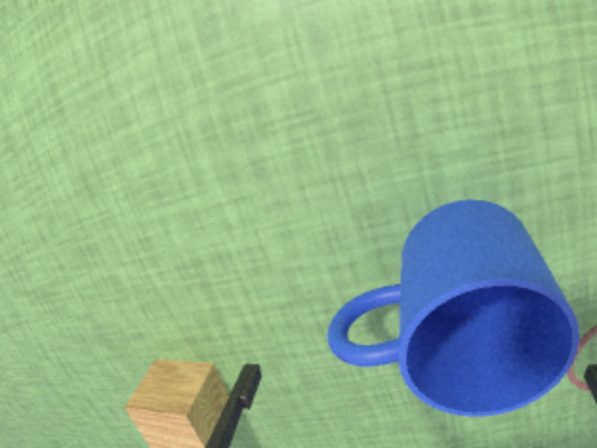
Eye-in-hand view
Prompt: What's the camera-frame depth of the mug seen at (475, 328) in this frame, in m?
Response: Maybe 0.215 meters.

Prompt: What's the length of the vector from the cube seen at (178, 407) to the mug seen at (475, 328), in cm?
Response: Straight line: 19.5 centimeters.

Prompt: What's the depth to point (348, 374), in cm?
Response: 27.1 centimeters or so.

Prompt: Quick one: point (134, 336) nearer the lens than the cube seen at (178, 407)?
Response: No

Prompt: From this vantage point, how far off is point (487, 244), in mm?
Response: Depth: 157 millimeters.

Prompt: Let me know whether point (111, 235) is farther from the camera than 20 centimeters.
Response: Yes

